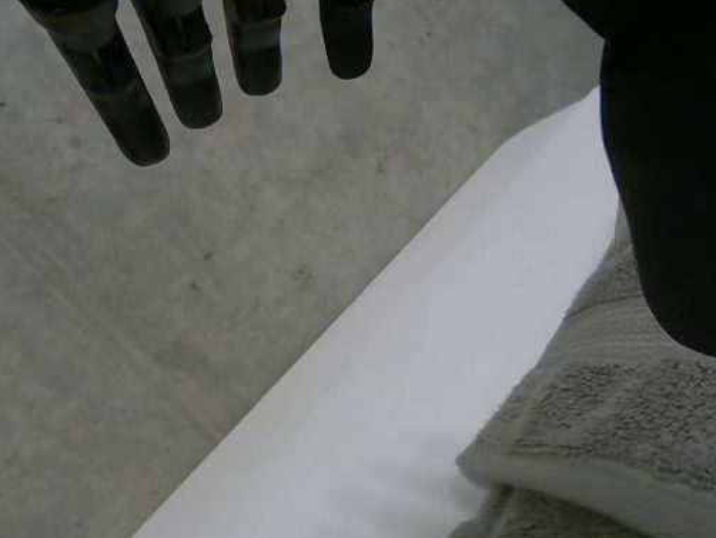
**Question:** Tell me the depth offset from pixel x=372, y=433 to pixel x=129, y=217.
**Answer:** 0.245 meters

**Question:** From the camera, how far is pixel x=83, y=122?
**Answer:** 0.627 meters

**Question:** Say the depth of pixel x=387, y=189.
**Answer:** 0.806 meters

